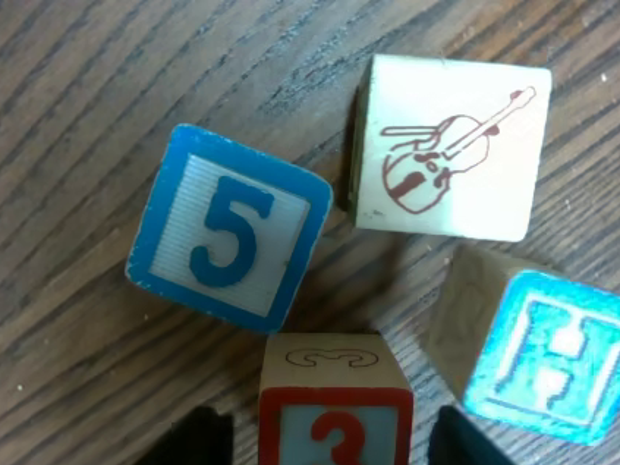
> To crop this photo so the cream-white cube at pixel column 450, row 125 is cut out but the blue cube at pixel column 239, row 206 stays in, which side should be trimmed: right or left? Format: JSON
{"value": "right"}
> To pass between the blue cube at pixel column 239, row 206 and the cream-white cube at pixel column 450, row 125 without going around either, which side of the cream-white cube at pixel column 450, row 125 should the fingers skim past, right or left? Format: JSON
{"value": "left"}
